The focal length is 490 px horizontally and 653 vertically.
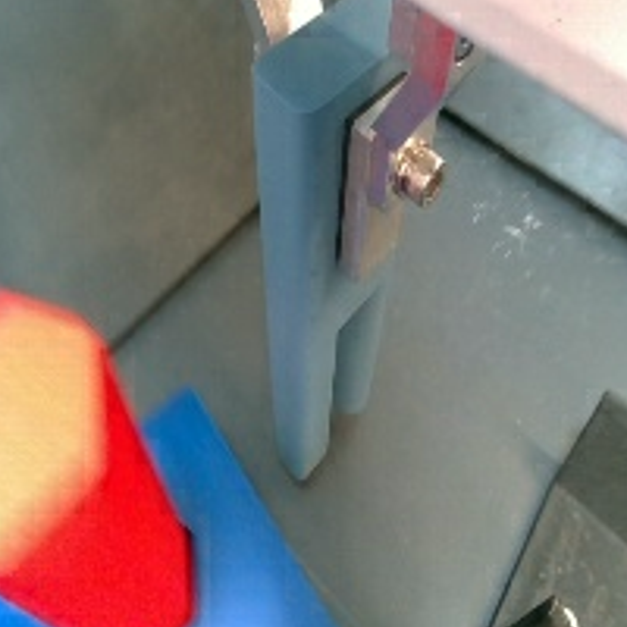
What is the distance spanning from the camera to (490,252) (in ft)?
1.023

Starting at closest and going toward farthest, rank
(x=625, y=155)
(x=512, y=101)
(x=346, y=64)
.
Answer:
(x=346, y=64) → (x=625, y=155) → (x=512, y=101)

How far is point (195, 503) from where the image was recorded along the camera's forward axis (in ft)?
0.605

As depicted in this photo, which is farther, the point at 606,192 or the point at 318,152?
the point at 606,192

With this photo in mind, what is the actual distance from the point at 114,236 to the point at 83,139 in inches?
1.59

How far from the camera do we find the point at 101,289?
0.259 metres

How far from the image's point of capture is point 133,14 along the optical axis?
0.869 ft

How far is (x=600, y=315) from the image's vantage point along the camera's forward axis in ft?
0.961

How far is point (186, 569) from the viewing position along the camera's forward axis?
0.163m

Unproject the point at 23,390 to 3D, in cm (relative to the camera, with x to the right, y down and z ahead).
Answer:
(-5.5, 1.1, 9.1)

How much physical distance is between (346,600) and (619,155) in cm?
26.4

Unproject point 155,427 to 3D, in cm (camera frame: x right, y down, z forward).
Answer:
(-6.4, 3.5, 19.8)

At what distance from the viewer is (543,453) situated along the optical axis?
253mm

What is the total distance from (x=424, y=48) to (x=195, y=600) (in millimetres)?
150

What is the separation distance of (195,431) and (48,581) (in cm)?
10.5

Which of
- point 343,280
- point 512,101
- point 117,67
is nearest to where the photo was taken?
point 343,280

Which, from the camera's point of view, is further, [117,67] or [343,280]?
[117,67]

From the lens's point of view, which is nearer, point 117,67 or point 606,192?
point 117,67

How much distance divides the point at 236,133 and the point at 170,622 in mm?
217

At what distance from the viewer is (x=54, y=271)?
24.5cm

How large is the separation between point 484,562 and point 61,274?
0.233 metres

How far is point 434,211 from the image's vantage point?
1.070 feet

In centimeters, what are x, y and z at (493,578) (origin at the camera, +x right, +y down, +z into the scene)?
(8.2, 9.1, 22.5)
